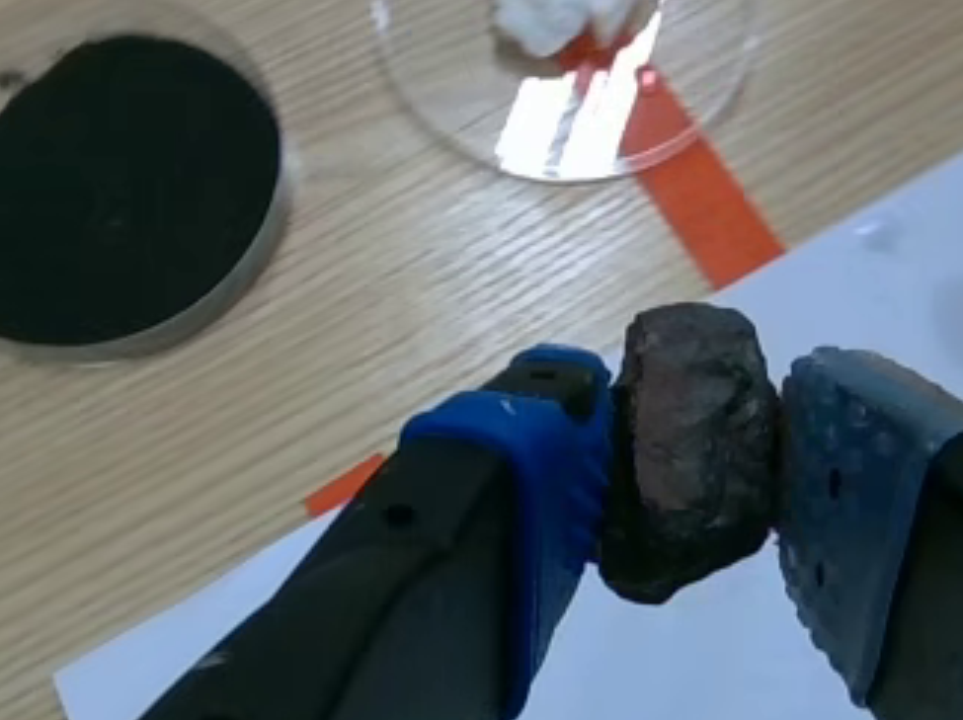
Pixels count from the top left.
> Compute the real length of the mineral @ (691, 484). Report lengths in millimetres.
34 millimetres
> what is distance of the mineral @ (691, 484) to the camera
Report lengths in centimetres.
12.9 centimetres
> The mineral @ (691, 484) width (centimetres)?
1.8 centimetres
